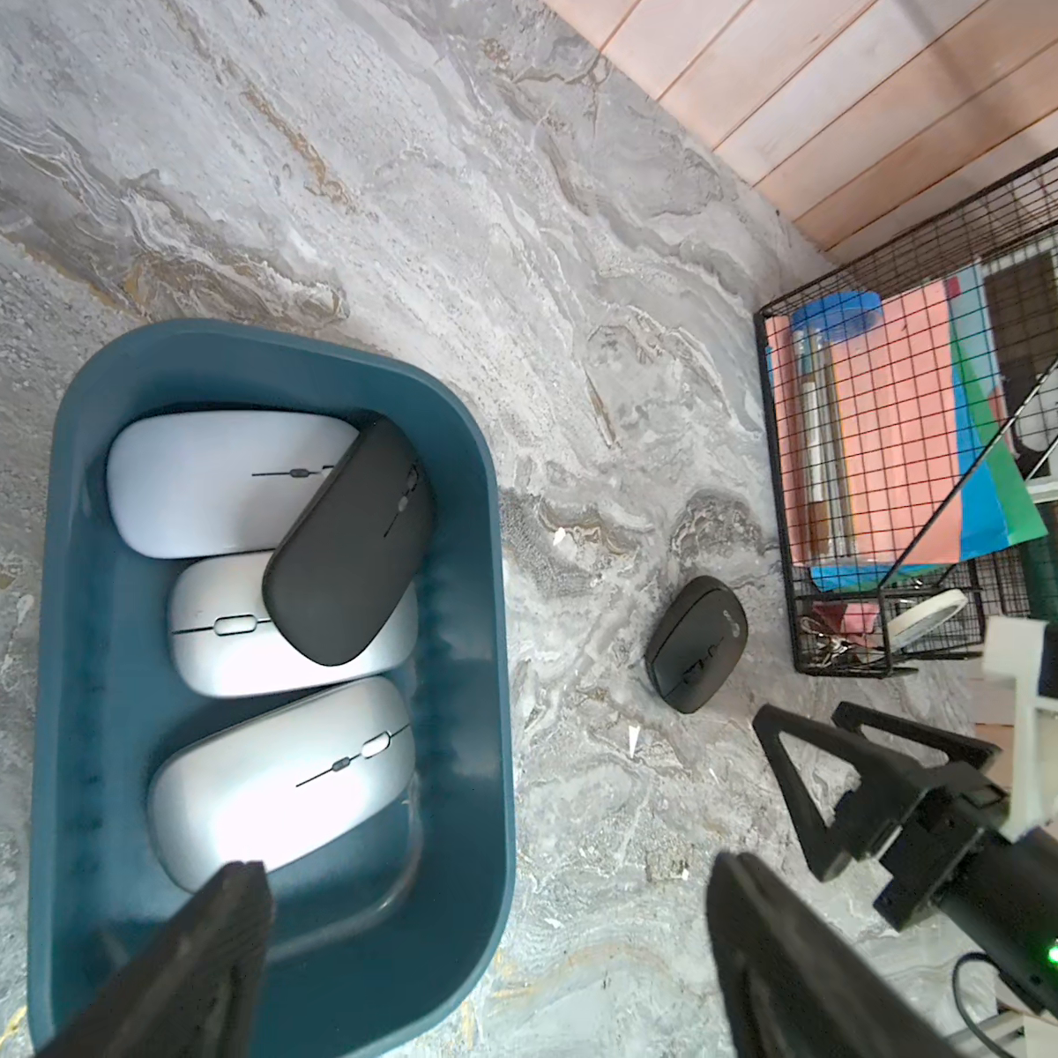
Input: If the dark mouse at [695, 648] were picked up and set down at the dark teal storage box at [395, 901], which way would it have moved across the image: left or right?
Output: left
Input: Is the measured width of the dark mouse below 9 centimeters?
Output: yes
Input: Given the dark teal storage box at [395, 901], is the dark mouse down or up from it in the picture?
Output: up
